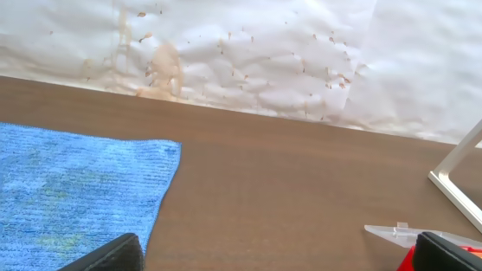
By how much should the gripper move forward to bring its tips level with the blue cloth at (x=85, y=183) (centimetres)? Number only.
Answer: 19
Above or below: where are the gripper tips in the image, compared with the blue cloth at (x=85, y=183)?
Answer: below
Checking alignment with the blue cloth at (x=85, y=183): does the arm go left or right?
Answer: left
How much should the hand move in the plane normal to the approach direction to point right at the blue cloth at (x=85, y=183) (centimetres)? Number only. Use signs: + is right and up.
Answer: [-24, -11]
